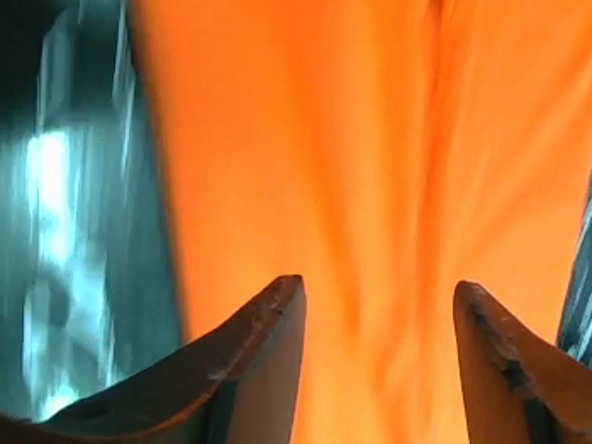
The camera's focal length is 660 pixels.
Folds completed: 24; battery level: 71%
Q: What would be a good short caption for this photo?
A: Gripper reaching over bright orange fabric
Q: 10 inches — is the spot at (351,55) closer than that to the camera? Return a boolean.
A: True
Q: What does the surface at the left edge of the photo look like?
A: It is a dark, shiny surface with bright reflections on it.
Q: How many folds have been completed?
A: 24 folds
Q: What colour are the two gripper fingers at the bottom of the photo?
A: The gripper fingers are black or very dark.
